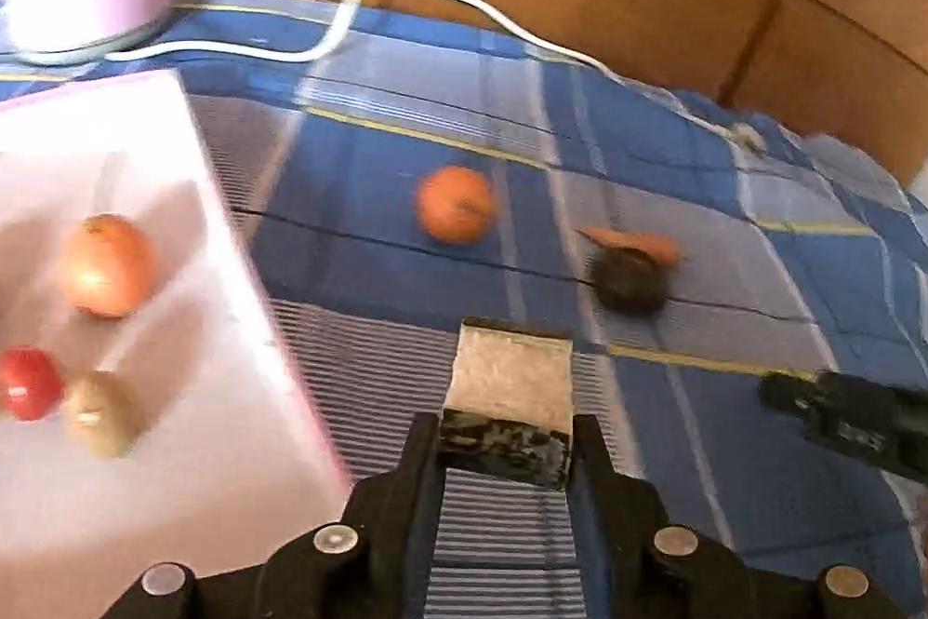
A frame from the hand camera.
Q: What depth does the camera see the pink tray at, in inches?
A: 4.8 inches.
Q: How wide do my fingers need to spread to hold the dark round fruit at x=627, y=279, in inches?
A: 1.6 inches.
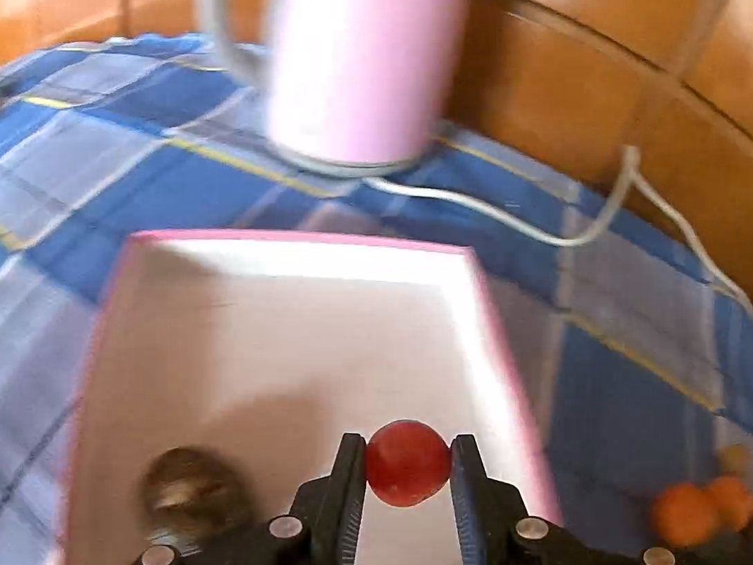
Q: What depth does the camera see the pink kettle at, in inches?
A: 8.3 inches.
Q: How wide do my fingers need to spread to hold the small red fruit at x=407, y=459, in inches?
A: 0.9 inches.
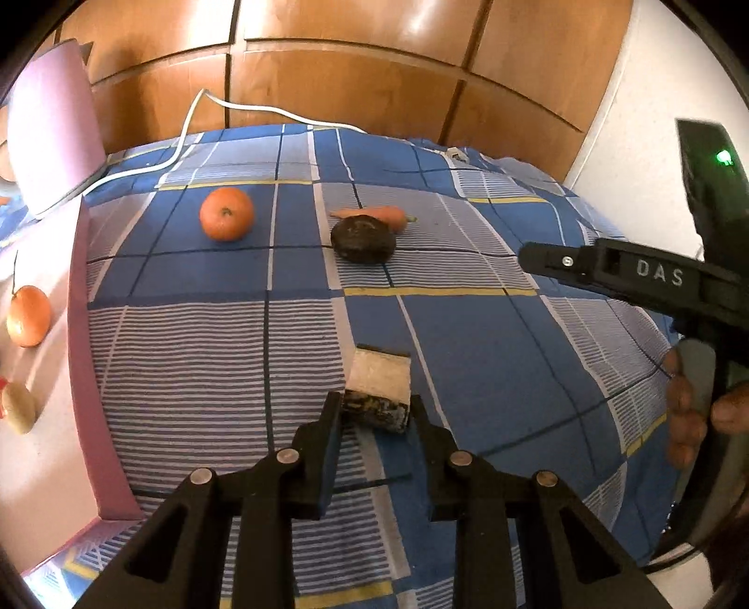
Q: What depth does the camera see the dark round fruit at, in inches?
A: 7.1 inches.
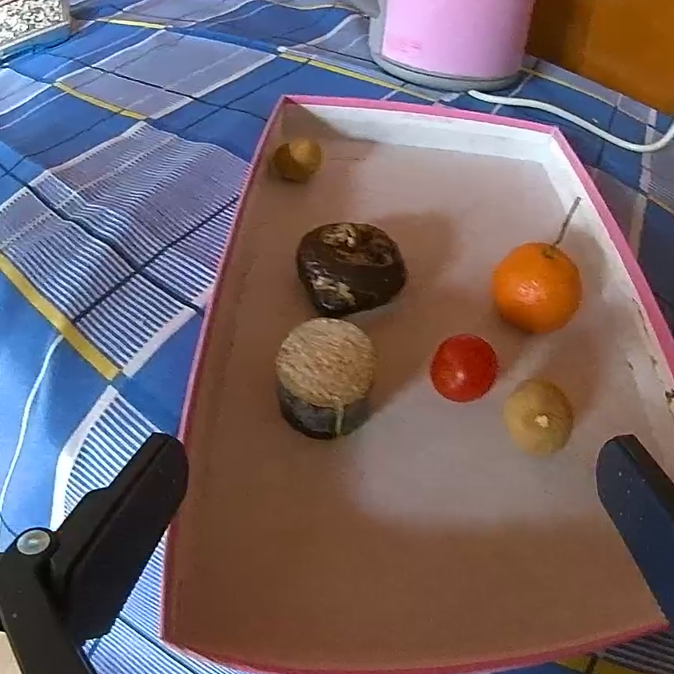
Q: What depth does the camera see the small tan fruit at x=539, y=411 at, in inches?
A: 6.5 inches.
